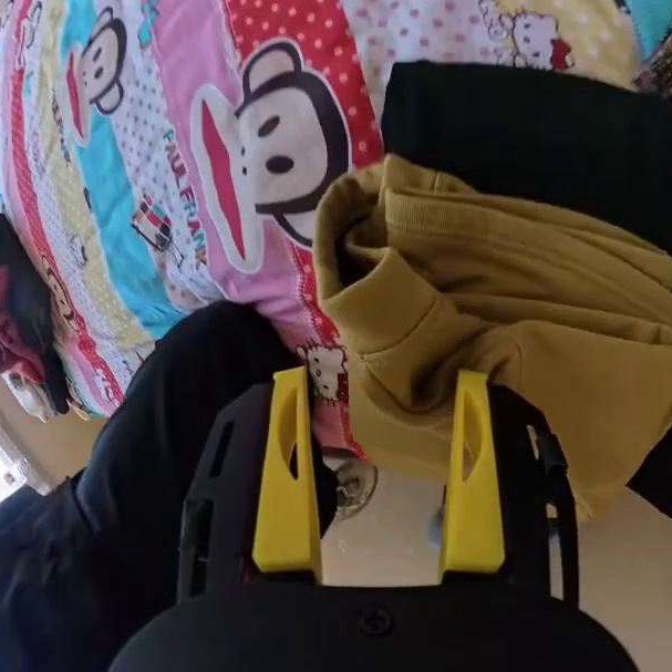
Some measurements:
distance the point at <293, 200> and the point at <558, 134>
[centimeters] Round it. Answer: 23 cm
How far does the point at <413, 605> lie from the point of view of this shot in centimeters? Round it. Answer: 4 cm
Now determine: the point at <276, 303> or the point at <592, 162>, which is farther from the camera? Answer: the point at <276, 303>
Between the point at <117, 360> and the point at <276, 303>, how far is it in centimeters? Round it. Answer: 46 cm
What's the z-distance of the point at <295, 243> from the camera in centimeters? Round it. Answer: 30 cm
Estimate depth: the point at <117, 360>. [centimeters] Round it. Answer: 57 cm
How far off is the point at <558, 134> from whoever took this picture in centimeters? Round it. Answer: 14 cm
